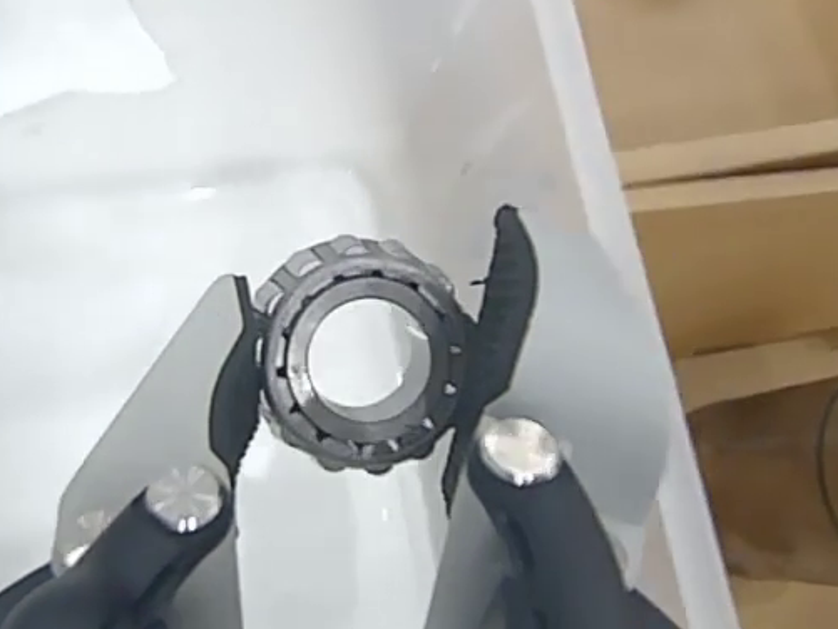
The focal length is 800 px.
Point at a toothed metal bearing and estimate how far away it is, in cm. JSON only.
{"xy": [340, 273], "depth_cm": 12.1}
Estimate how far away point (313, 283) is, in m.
0.120
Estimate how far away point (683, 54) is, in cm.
26.7
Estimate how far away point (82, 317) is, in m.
0.213
